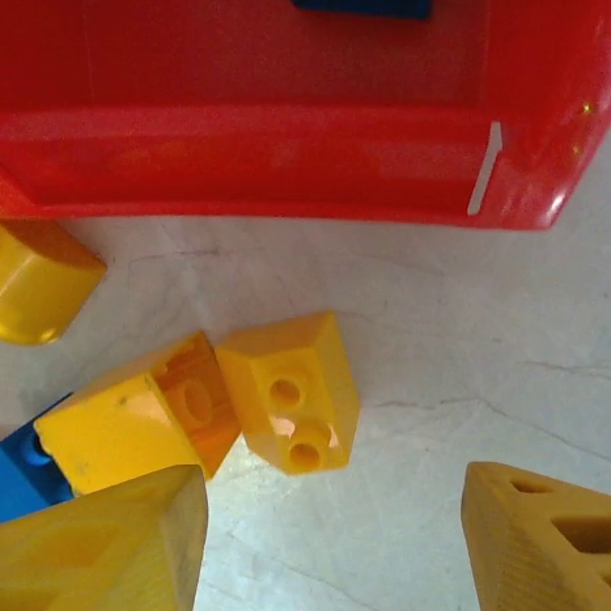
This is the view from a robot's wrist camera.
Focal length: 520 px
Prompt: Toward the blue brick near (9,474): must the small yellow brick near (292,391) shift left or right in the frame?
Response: left

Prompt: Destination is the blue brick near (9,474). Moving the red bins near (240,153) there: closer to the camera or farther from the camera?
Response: farther

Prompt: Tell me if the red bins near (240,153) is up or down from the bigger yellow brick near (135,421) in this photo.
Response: up

